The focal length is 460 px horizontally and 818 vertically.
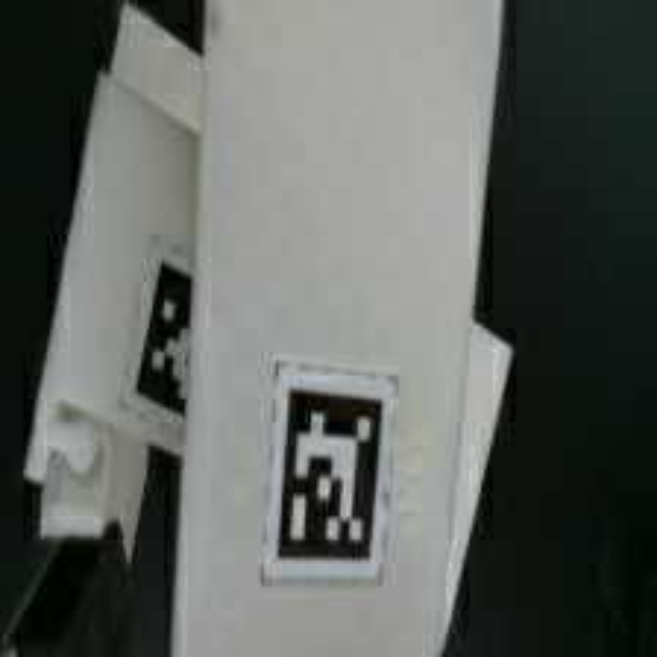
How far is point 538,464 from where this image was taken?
310 mm

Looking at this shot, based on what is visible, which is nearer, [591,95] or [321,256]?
[321,256]

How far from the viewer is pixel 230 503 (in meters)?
0.086

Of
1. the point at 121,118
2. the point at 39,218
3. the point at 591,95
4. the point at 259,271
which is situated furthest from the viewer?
the point at 591,95

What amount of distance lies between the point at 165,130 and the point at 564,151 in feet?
0.872

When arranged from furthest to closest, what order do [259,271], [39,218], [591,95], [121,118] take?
1. [591,95]
2. [39,218]
3. [121,118]
4. [259,271]

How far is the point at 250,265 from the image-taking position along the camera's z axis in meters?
0.083

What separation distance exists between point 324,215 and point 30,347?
0.673 ft

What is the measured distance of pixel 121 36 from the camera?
7.85 inches

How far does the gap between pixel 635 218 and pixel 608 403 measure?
73 mm

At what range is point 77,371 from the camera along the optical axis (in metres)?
0.109

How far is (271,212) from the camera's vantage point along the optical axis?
0.274 feet

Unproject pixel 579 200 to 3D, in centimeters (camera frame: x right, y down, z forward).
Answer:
(15.9, -4.5, 30.1)

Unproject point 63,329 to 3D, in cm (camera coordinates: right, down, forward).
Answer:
(-6.2, 0.1, 10.7)

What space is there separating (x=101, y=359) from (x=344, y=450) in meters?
0.060

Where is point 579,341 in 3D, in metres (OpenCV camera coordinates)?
(0.164, 0.007, 0.310)

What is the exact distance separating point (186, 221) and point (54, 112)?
154 millimetres

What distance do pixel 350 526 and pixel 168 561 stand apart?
0.633 feet

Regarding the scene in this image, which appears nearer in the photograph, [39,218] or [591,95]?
[39,218]

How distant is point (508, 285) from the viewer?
0.961 feet

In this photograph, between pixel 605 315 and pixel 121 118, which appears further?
pixel 605 315

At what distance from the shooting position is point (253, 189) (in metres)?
0.082

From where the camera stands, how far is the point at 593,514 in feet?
1.071
